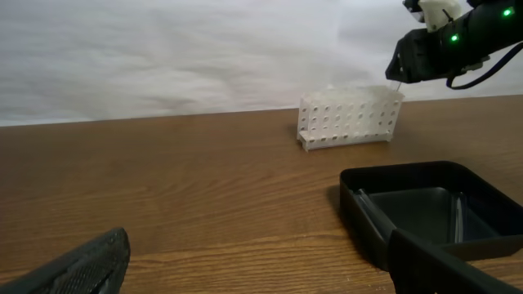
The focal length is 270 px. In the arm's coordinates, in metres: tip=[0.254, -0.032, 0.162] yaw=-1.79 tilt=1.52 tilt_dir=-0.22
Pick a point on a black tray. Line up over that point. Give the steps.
Black tray: pixel (427, 198)
Going straight down, the gripper lands: below the image
Error right in the image: about 0.226 m
Error up in the image: about 0.232 m
Image right, in the arm's axes = (cos(yaw), sin(yaw)) = (cos(-1.79), sin(-1.79)) = (-0.217, -0.976)
Image up, in the arm's axes = (-sin(yaw), cos(yaw)) = (0.976, -0.217)
Move = error right * image right + error up * image up = 0.226 * (-0.217, -0.976) + 0.232 * (0.976, -0.217) = (0.177, -0.271) m
Target = tip + move = (0.254, -0.032) + (0.177, -0.271) = (0.431, -0.303) m
Length of the move = sqrt(0.177^2 + (-0.271)^2) = 0.324 m
Lined up already (within 0.02 m)? 0.324 >= 0.02, so no
